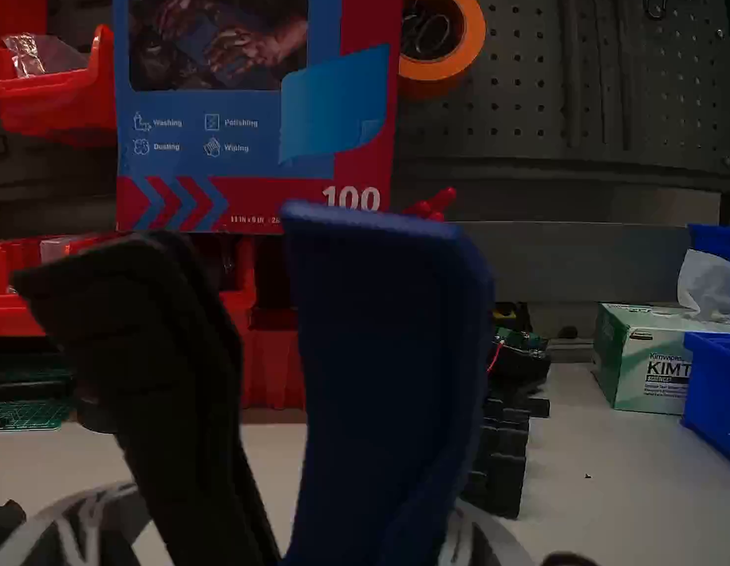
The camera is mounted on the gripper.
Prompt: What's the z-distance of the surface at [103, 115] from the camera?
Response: 0.359 meters

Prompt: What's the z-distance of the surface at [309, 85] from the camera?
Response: 0.304 meters

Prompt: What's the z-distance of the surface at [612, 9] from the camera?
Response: 0.522 meters

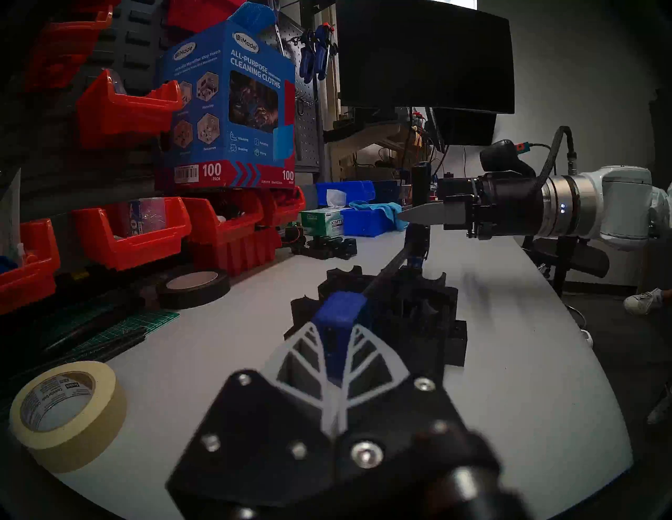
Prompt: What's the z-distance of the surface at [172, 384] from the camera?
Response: 0.199 meters

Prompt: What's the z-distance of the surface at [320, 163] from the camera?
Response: 0.967 meters

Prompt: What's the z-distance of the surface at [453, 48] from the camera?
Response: 0.678 meters

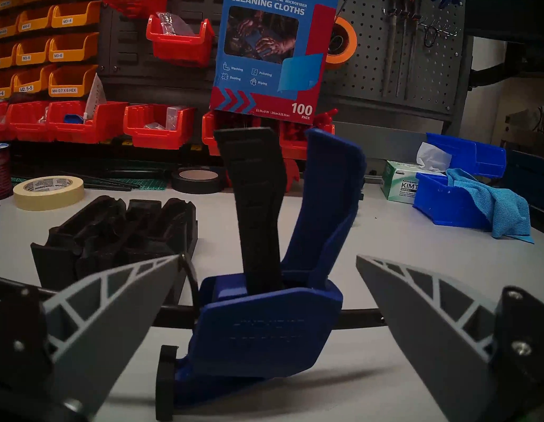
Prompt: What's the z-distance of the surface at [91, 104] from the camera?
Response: 0.433 meters

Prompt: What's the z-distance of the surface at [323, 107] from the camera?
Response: 0.624 meters

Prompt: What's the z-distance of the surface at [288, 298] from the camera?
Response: 0.115 meters

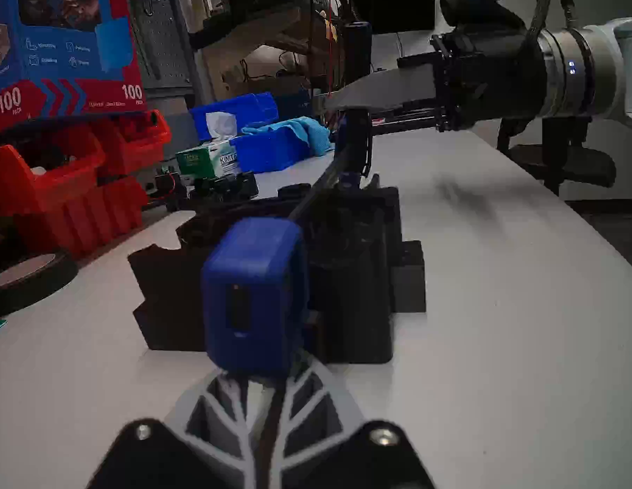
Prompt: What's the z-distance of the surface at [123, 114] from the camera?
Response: 0.377 meters

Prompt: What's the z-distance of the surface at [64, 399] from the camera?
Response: 0.145 meters

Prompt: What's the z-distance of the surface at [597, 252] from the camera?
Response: 0.207 meters

